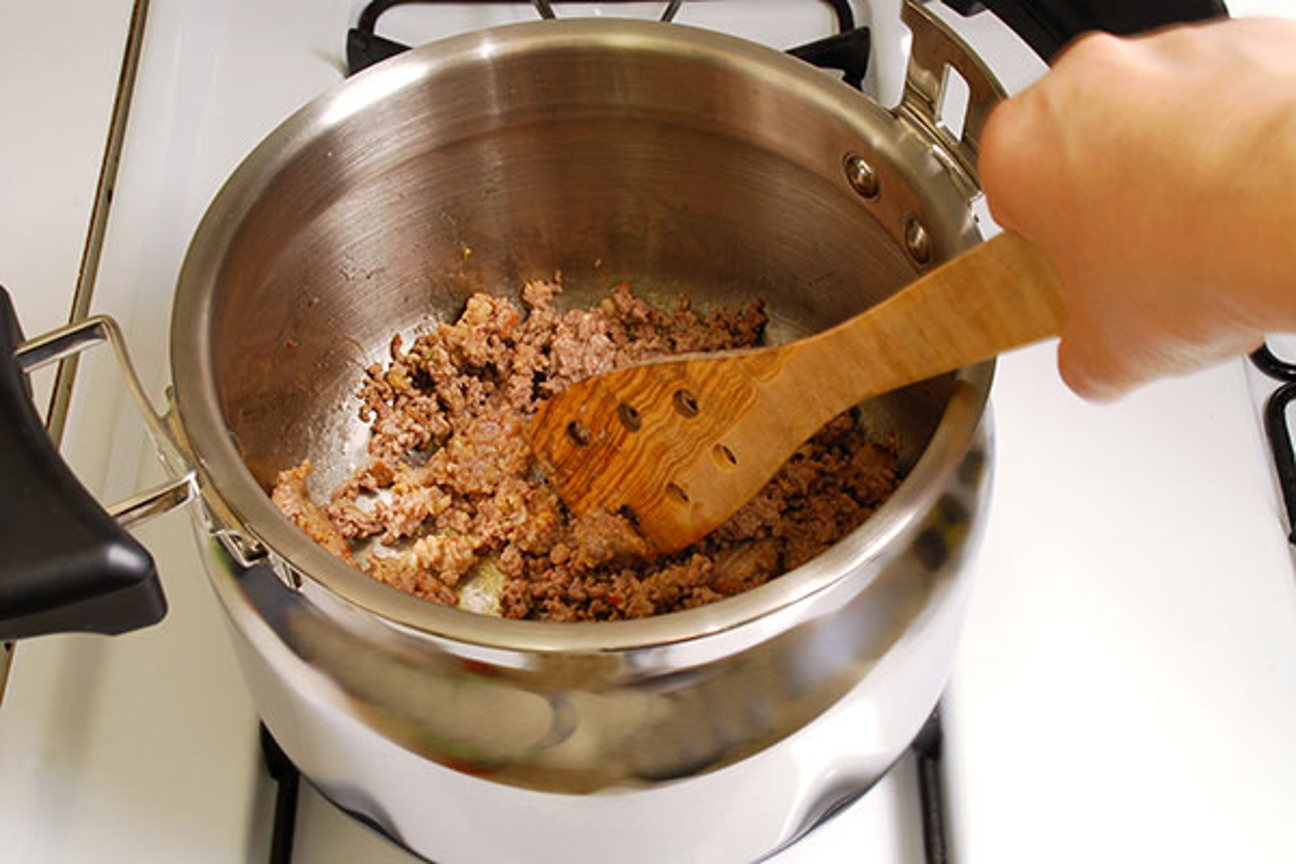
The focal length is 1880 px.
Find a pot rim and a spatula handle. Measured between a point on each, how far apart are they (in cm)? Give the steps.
Pot rim: at (463, 623), depth ≈ 45.2 cm
Spatula handle: at (936, 325), depth ≈ 47.6 cm
Difference in the image plane ≈ 13.9 cm
Depth difference = 47.6 − 45.2 = 2.4 cm
Distance = √(difference in the image plane² + depth difference²) = √(13.9² + 2.4²) = 14.1 cm
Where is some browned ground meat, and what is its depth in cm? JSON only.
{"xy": [508, 506], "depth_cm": 60.3}
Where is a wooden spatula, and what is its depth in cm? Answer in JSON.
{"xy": [776, 394], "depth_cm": 52.7}
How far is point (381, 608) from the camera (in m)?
0.454
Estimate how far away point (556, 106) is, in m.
0.597
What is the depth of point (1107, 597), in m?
0.598
